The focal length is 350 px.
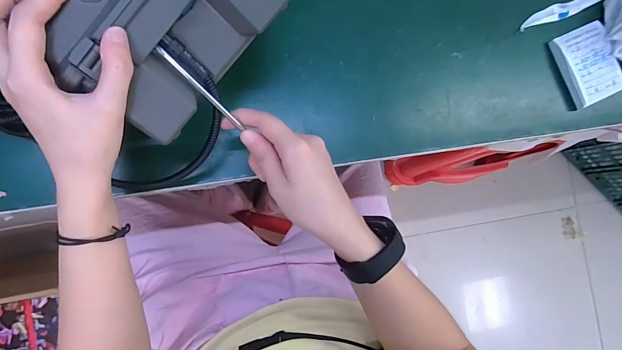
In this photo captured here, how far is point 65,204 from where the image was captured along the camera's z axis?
0.851 ft

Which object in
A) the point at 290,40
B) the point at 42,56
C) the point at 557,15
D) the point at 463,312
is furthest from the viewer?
the point at 463,312

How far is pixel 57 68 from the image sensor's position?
237 mm

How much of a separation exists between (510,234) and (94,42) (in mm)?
1396

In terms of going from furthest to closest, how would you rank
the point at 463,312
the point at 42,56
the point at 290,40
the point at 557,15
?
the point at 463,312, the point at 557,15, the point at 290,40, the point at 42,56

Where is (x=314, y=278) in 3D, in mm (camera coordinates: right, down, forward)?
(3, 140, 473)

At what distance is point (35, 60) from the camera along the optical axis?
22.2 centimetres

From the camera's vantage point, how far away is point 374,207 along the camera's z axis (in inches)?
22.50

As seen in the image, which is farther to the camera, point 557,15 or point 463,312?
point 463,312

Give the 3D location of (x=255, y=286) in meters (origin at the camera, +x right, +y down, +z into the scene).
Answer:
(-0.075, 0.148, 0.460)

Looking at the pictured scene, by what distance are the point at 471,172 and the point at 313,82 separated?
749mm

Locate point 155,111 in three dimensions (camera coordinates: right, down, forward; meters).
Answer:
(-0.122, -0.049, 0.273)

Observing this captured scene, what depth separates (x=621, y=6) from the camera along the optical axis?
1.399ft

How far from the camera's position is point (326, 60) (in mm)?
391

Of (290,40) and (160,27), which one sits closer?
(160,27)

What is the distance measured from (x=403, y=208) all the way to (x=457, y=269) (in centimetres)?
34.7

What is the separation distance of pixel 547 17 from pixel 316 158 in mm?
345

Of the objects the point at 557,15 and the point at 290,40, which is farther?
the point at 557,15

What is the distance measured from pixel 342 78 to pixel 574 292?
120.1 cm

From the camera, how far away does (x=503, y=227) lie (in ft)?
4.30

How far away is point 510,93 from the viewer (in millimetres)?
420

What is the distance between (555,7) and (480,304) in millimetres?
1289

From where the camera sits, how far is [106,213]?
0.891ft
